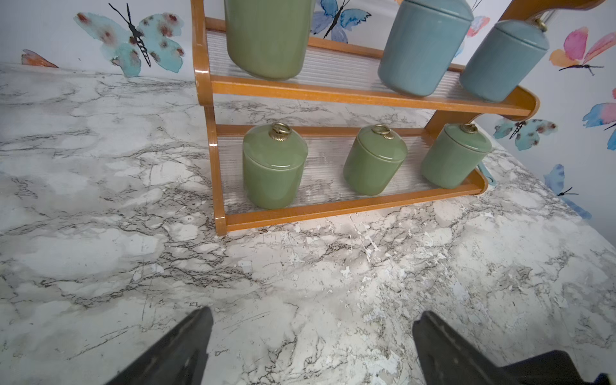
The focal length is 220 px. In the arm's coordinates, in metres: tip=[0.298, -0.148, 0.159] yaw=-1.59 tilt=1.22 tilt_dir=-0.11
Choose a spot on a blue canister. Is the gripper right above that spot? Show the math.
Blue canister: pixel (431, 27)
Going straight down, the gripper lands at: (271, 364)
Gap right in the picture ≈ 0.098 m
Gap up in the picture ≈ 0.225 m
Picture right, in the arm's axes = (cos(yaw), sin(yaw)) = (cos(-1.59), sin(-1.59)) = (-0.019, -1.000)
Picture up, in the arm's axes = (-sin(yaw), cos(yaw)) = (1.000, -0.019)
Move = gap right · picture right + gap up · picture up = 0.098 · (-0.019, -1.000) + 0.225 · (1.000, -0.019) = (0.223, -0.102) m
New position = tip + move = (0.298, -0.148) + (0.223, -0.102) = (0.521, -0.250) m
Distance to move = √(0.223² + (-0.102)²) = 0.245 m
Lined up (within 0.02 m)? 0.245 ≥ 0.02, so no
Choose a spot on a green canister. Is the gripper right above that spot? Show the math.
Green canister: pixel (377, 154)
Going straight down, the gripper lands at: (271, 364)
Gap right in the picture ≈ 0.103 m
Gap up in the picture ≈ 0.203 m
Picture right, in the arm's axes = (cos(yaw), sin(yaw)) = (cos(-1.59), sin(-1.59)) = (-0.019, -1.000)
Picture up, in the arm's axes = (-sin(yaw), cos(yaw)) = (1.000, -0.019)
Move = gap right · picture right + gap up · picture up = 0.103 · (-0.019, -1.000) + 0.203 · (1.000, -0.019) = (0.201, -0.107) m
New position = tip + move = (0.298, -0.148) + (0.201, -0.107) = (0.499, -0.255) m
Distance to move = √(0.201² + (-0.107)²) = 0.228 m
Lined up (within 0.02 m)? 0.228 ≥ 0.02, so no
